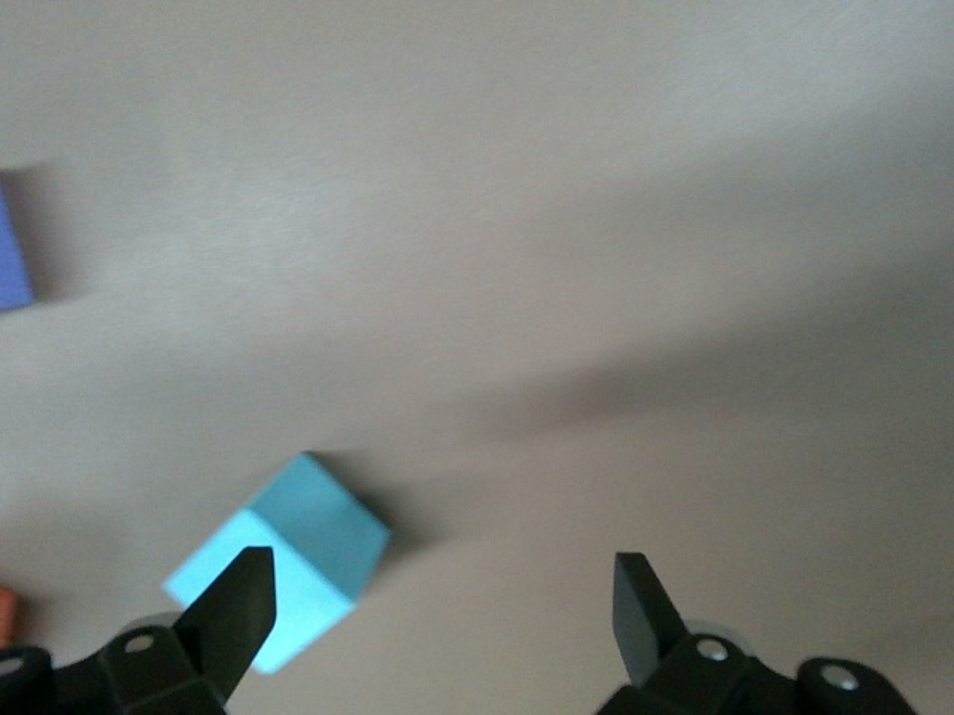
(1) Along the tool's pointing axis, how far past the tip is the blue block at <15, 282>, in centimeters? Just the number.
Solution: 11.4
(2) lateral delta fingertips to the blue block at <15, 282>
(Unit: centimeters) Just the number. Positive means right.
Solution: -21.0
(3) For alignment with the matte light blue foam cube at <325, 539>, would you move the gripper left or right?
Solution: left
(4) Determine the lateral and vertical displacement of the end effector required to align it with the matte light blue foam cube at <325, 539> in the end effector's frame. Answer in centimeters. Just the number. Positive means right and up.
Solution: -5.9, -2.3
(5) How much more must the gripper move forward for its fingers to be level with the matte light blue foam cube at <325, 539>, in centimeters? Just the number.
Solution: 8.8
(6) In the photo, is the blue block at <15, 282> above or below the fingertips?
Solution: above
